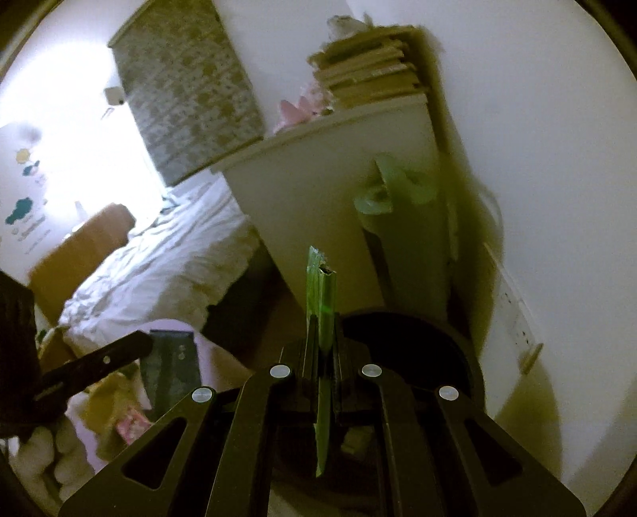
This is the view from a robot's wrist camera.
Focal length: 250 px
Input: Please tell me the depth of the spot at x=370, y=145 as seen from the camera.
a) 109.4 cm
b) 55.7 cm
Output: b)
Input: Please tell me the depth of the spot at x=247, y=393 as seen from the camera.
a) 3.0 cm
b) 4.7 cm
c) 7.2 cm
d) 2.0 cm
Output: c)
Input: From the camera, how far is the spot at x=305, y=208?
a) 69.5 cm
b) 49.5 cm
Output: a)
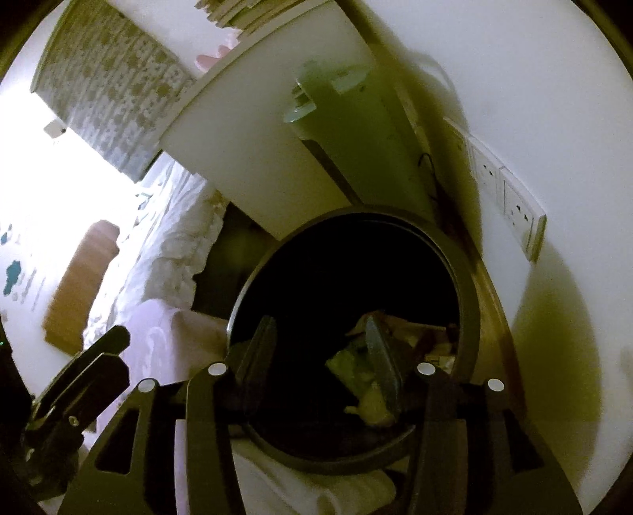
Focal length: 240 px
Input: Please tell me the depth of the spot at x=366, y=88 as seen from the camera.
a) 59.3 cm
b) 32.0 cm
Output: b)
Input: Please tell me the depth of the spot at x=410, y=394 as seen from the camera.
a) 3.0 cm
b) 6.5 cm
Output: b)
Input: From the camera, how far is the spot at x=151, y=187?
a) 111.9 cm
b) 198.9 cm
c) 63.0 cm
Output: b)
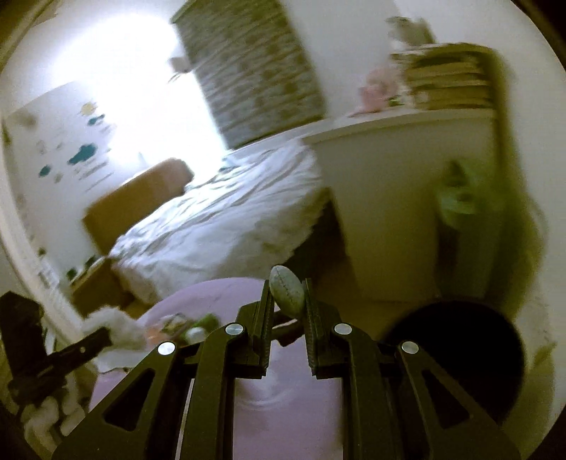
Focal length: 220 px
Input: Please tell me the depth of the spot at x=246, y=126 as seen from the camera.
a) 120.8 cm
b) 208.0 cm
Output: b)
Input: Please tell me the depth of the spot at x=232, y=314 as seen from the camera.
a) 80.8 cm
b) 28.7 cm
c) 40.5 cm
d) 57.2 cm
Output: c)
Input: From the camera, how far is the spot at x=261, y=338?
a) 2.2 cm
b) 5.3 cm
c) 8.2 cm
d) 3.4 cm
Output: c)
